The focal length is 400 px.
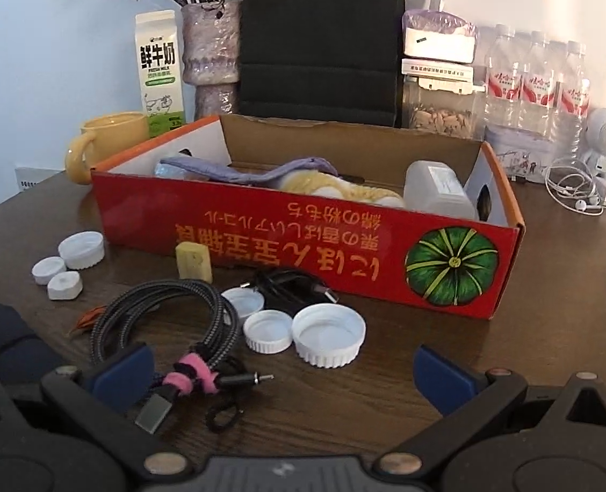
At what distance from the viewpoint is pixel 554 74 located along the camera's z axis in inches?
20.06

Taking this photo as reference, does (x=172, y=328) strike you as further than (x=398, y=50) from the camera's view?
No

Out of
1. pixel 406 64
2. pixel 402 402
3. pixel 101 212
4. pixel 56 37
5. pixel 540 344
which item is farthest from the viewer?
pixel 56 37

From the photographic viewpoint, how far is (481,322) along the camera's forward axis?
250mm

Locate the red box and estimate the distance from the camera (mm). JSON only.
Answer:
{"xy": [310, 241], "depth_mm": 263}

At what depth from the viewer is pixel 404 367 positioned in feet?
0.712

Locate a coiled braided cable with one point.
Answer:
[171,321]

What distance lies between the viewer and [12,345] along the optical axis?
176 mm

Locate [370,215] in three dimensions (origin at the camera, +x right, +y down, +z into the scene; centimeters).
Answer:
(4.1, -1.8, 24.0)

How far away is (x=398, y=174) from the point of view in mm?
452

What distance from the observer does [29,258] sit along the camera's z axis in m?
0.313

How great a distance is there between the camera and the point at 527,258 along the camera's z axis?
32.8cm

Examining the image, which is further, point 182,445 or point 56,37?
point 56,37

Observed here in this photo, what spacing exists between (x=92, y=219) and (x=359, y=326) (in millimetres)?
310

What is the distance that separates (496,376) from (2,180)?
5.393 feet

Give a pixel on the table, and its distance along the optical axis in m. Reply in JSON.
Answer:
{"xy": [552, 321], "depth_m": 0.250}

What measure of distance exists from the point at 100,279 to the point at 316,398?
0.643 feet

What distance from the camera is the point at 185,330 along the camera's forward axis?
0.240m

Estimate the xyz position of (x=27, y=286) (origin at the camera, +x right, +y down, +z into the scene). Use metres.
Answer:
(-0.228, 0.033, 0.274)
